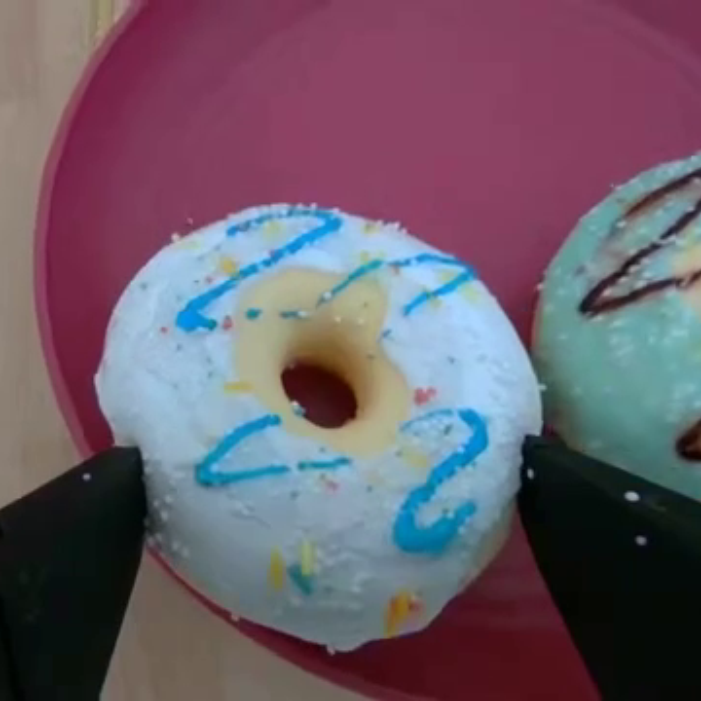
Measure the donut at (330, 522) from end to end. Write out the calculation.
Actual span ≈ 6.9 cm
Opposite edges: (103, 354), (517, 485)
Span in pixels = √((517 − 103)² + (485 − 354)²) = 434 px
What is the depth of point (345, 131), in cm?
16.2
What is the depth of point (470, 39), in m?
0.167
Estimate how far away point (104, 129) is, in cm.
14.7
